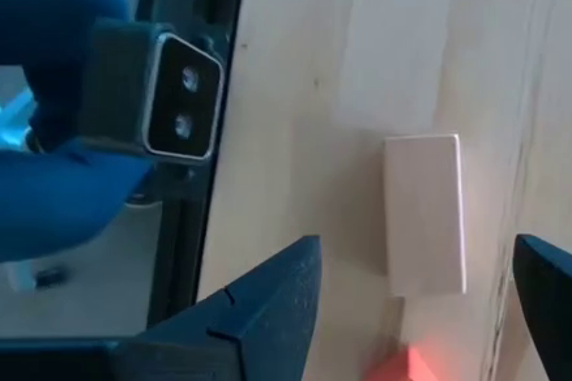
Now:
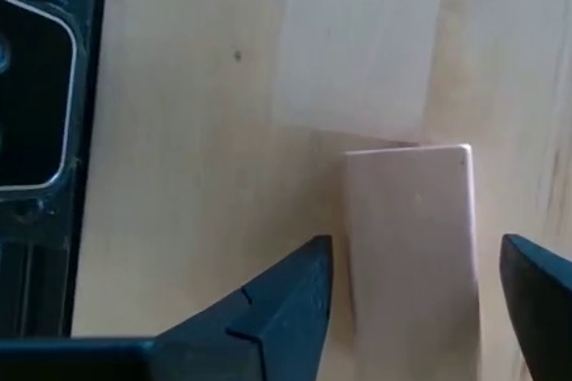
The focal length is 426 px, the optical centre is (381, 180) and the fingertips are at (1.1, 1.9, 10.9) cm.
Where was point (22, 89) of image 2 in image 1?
[199, 101]
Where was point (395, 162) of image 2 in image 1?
[412, 141]
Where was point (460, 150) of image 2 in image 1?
[452, 138]
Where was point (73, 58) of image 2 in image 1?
[219, 86]
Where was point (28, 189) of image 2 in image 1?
[196, 159]
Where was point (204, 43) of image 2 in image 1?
[295, 75]
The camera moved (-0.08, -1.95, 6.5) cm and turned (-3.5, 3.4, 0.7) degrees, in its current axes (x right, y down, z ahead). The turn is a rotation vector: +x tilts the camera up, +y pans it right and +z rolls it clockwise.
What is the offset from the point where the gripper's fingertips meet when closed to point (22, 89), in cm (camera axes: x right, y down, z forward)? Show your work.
Same point in image 1: (199, 101)
Lens distortion: small
Without the rotation = (199, 101) rotated by (3.5, -3.4, -0.7) degrees = (164, 74)
Parallax in x = 164 − 22 = 142 px
Pixels from centre = 164 − 381 = -217 px
Depth = (focal length × move right − pixels from centre × move ahead) / parallax = (426 × (-0.08) − (-217) × 6.5) / 142 = (-34.08 − (-1410.5)) / 142 = 1376.42 / 142 = 9.7 cm
Right of the camera = (x − centre x) × depth / focal length = (22 − 381) × 9.7 / 426 = -8.2 cm
Down from the camera = (y − centre y) × depth / focal length = (89 − 180) × 9.7 / 426 = -2.1 cm
Offset = (right, down, depth) − fingertips = (-8.2, -2.1, 9.7) − (1.1, 1.9, 10.9) = (-9.3, -4.0, -1.2) cm
Would the fingertips close on that exact spot? no
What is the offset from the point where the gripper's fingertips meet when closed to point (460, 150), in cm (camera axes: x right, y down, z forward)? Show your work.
Same point in image 1: (452, 138)
Lens distortion: small
Without the rotation = (452, 138) rotated by (3.5, -3.4, -0.7) degrees = (426, 111)
Parallax in y = 111 − 150 = -39 px
Pixels from centre = 111 − 180 = -69 px
Depth = (focal length × move down − pixels from centre × move ahead) / parallax = (426 × (-1.95) − (-69) × 6.5) / (-39) = (-830.7 − (-448.5)) / (-39) = -382.2 / (-39) = 9.8 cm
Right of the camera = (x − centre x) × depth / focal length = (460 − 381) × 9.8 / 426 = 1.8 cm
Down from the camera = (y − centre y) × depth / focal length = (150 − 180) × 9.8 / 426 = -0.7 cm
Offset = (right, down, depth) − fingertips = (1.8, -0.7, 9.8) − (1.1, 1.9, 10.9) = (0.7, -2.6, -1.1) cm
Would the fingertips close on that exact spot? no
